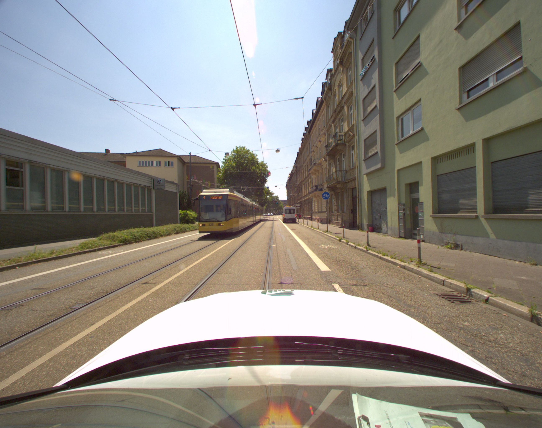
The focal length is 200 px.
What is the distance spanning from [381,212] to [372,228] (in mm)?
1489

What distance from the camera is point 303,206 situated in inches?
1744

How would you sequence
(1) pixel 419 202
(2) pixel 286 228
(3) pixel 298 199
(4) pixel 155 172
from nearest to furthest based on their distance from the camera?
(1) pixel 419 202 → (2) pixel 286 228 → (4) pixel 155 172 → (3) pixel 298 199

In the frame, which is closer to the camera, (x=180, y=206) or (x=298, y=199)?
(x=180, y=206)

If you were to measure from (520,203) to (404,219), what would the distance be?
4750 mm

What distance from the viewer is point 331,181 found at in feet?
74.1

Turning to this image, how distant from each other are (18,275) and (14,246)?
8.00 meters

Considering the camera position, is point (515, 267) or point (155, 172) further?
point (155, 172)

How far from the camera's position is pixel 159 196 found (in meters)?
24.0

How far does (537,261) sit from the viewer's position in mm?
5005

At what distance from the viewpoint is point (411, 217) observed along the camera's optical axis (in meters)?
10.2

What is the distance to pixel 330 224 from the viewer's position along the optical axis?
2312cm

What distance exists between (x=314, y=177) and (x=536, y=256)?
2721 cm

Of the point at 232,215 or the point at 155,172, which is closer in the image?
the point at 232,215

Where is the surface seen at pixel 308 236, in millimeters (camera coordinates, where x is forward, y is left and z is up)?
(13489, -2239, -1530)

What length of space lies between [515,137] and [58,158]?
71.1 feet

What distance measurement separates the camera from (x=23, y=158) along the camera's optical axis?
36.1 feet

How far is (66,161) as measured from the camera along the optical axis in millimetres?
13385

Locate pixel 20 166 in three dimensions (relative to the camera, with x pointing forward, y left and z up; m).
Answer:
(11.09, 13.93, 2.50)

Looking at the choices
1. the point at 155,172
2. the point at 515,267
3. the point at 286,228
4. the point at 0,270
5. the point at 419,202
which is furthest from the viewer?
the point at 155,172

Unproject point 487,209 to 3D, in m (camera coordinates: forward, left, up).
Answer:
(6.28, -6.60, 0.11)

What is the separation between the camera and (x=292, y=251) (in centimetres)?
807

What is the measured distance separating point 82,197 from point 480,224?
71.5 ft
